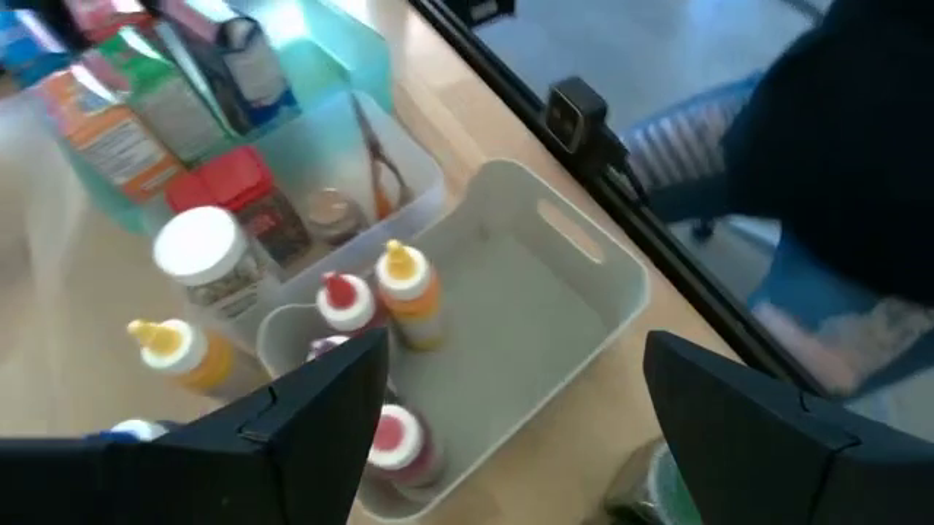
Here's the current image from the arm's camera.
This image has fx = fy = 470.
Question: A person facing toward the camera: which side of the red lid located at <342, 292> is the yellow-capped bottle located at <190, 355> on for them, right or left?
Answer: right

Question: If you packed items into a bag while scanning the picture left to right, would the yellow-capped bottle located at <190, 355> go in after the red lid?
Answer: no

